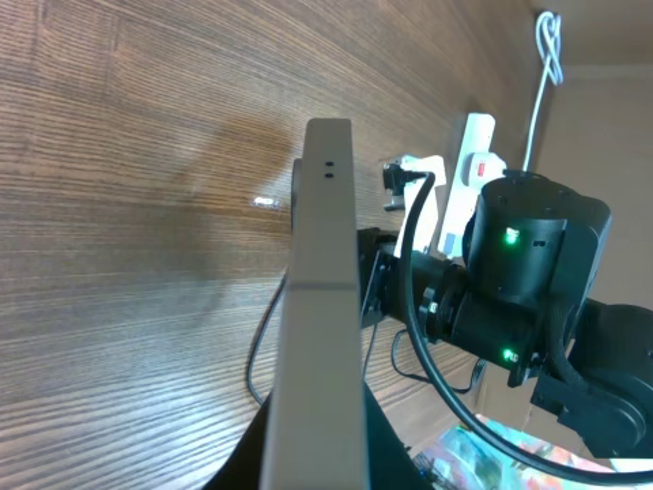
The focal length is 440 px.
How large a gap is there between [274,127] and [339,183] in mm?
253

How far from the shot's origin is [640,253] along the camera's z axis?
83.8cm

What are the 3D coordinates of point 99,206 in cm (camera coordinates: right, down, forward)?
(-13.3, -2.3, 25.6)

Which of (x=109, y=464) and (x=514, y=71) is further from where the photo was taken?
(x=514, y=71)

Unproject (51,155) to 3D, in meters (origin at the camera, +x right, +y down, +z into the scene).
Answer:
(-0.146, -0.047, 0.231)

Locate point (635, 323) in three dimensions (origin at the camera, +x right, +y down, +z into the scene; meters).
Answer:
(0.188, 0.048, 0.266)

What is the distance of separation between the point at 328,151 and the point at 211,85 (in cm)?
20.9

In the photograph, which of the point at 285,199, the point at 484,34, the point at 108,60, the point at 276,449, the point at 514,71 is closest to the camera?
the point at 276,449

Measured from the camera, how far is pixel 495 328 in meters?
0.284

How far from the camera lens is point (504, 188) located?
0.268 m

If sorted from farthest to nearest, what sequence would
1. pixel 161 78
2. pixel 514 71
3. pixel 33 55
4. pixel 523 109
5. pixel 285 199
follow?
1. pixel 523 109
2. pixel 514 71
3. pixel 285 199
4. pixel 161 78
5. pixel 33 55

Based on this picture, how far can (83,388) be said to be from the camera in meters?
0.273

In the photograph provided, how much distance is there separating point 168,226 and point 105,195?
4.7 centimetres

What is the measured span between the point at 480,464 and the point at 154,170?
8.964 feet

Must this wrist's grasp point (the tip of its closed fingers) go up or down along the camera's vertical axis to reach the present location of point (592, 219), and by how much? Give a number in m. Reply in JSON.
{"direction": "up", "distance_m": 0.047}

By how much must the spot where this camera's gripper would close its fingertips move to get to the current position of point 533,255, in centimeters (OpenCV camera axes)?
(11.6, -2.8, 14.9)

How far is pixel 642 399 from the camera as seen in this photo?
0.234 m

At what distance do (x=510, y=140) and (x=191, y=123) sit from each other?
25.67 inches

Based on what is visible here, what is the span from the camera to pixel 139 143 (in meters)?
0.266

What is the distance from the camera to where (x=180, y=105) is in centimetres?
28.1

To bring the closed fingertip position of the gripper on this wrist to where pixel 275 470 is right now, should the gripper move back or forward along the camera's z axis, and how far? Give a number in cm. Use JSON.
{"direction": "back", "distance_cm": 3.7}

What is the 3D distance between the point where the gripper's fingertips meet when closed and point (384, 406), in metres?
0.574

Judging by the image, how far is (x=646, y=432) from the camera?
0.238 metres

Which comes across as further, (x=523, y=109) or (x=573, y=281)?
(x=523, y=109)

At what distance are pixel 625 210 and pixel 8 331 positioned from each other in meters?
0.983

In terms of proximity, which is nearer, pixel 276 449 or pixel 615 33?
pixel 276 449

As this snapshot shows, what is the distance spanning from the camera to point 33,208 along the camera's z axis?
0.230 m
